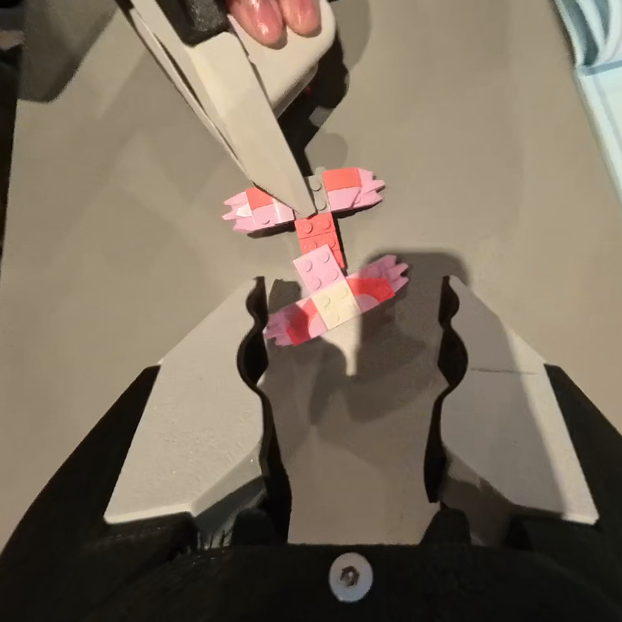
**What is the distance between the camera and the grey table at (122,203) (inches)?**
It's about 7.6 in away.

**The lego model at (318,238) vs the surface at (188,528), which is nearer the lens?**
It's the surface at (188,528).

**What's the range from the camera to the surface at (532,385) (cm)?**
Roughly 8.0 cm from the viewpoint.

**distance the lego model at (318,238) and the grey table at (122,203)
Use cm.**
Looks like 9.9 cm.

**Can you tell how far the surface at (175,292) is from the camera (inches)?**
The camera is 7.3 in from the surface at (175,292).

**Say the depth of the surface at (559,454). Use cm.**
Somewhere near 6.5 cm.

